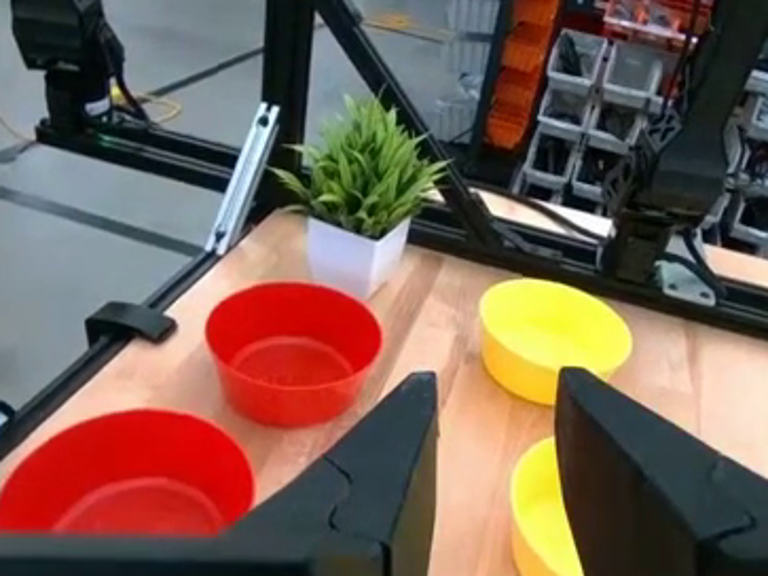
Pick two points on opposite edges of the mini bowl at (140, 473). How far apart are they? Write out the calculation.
Actual size: about 11.4 cm
Edges: (13, 472), (250, 472)
Size in pixels = 250 - 13 = 237 px
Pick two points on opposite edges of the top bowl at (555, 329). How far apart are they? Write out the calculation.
Actual size: about 11.5 cm
Edges: (483, 342), (631, 342)
Size in pixels = 631 - 483 = 148 px
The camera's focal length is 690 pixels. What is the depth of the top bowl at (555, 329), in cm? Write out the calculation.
Depth = focal length * actual size / size in pixels = 690 * 11.5 / 148 = 53.6 cm
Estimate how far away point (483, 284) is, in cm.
64.0
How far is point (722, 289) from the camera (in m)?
0.654
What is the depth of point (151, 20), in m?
3.502
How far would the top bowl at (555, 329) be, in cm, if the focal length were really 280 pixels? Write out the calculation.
Depth = focal length * actual size / size in pixels = 280 * 11.5 / 148 = 21.8 cm
